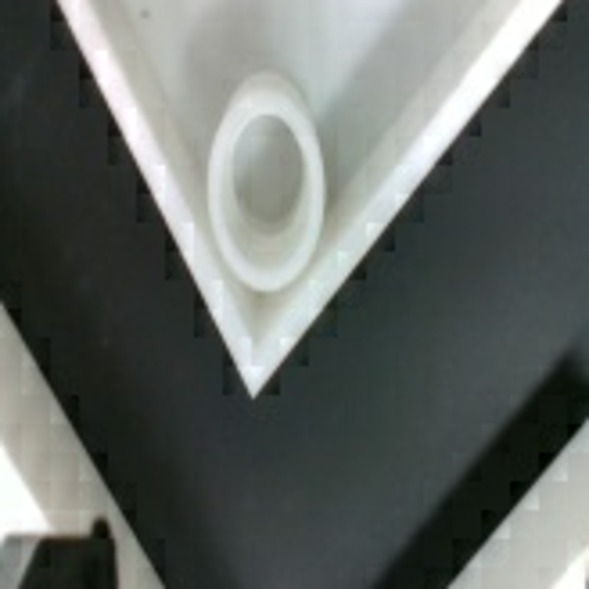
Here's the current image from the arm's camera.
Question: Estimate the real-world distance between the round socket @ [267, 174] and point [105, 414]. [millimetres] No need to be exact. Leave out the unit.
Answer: 74

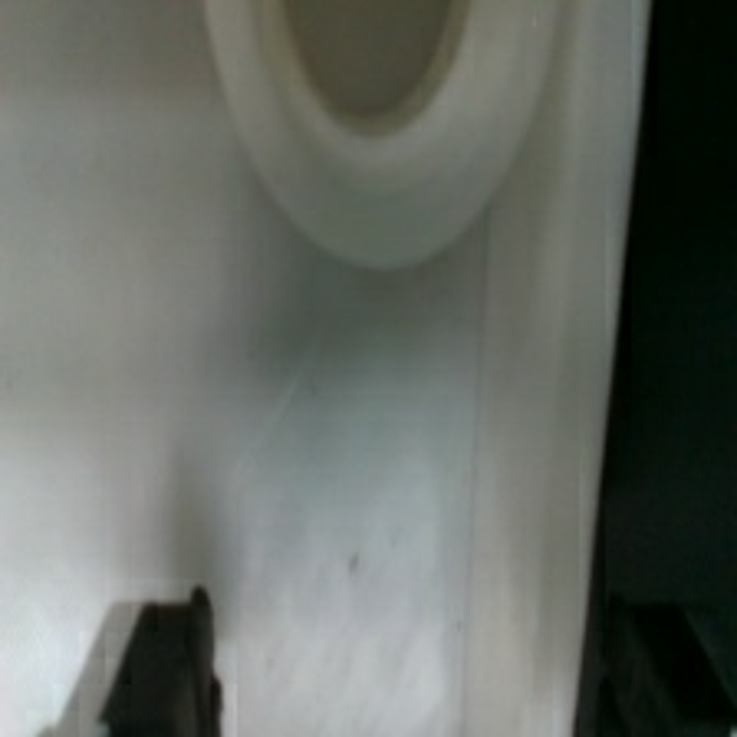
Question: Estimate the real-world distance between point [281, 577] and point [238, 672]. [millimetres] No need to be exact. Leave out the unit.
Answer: 14

